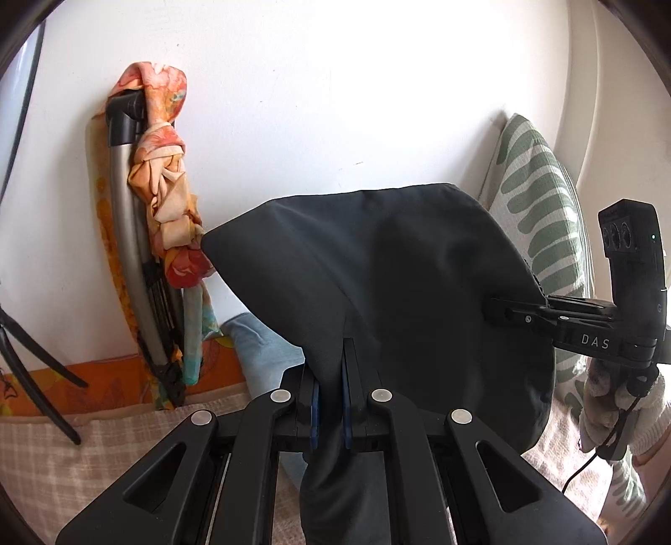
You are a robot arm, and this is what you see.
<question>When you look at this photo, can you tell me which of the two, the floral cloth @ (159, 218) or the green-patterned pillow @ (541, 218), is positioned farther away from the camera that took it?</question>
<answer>green-patterned pillow</answer>
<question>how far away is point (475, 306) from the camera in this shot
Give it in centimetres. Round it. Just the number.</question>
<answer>17</answer>
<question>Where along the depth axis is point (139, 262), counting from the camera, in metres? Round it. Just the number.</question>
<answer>0.15</answer>
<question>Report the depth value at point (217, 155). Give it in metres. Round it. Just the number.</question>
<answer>0.20</answer>
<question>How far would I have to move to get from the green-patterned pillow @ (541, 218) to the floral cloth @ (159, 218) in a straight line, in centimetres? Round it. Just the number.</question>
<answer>55</answer>
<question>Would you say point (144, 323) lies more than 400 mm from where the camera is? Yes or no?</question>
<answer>no</answer>
